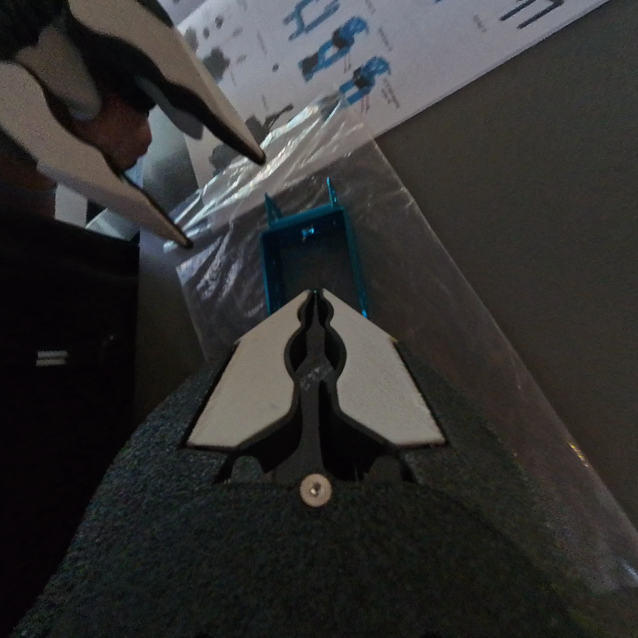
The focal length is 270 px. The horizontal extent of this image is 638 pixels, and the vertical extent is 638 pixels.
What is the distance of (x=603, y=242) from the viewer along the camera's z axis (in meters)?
0.132

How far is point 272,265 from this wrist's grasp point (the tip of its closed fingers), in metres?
0.042

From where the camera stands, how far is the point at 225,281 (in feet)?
0.658

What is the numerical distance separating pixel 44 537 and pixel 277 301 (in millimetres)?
195

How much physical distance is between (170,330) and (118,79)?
15.3 centimetres

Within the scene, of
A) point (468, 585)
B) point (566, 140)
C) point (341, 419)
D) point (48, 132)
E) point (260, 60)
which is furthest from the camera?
point (260, 60)

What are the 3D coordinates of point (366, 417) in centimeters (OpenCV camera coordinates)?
(1.2, 2.6, 7.0)

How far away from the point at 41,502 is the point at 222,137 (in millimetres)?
233

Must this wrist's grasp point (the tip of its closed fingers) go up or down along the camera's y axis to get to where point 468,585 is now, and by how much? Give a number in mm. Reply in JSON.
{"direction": "down", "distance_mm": 55}

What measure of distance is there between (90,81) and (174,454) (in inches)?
7.43

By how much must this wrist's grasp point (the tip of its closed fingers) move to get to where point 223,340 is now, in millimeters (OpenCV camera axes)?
(-69, 31, 43)

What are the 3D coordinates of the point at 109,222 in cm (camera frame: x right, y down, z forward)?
(-25.0, -11.5, 31.9)

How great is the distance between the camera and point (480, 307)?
14.6 cm

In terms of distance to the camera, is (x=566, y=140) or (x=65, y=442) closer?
(x=566, y=140)

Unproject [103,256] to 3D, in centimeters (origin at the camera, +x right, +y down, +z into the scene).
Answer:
(-17.8, -5.2, 22.0)

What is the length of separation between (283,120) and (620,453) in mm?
278

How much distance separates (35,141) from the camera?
11.3 centimetres

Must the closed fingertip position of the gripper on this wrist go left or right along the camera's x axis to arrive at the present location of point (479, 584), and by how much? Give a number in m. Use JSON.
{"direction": "right", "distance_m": 0.025}

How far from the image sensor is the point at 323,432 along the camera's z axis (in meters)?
0.164

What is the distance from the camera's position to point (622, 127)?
135 millimetres

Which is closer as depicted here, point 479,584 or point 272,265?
point 479,584

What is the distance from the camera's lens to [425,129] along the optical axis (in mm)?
167

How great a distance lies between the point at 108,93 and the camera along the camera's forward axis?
14.9 cm

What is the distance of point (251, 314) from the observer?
0.626 feet

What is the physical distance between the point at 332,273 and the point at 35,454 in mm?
210

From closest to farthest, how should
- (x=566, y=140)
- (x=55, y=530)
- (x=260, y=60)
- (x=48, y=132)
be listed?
(x=48, y=132) < (x=566, y=140) < (x=55, y=530) < (x=260, y=60)

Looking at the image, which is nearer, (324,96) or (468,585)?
(468,585)
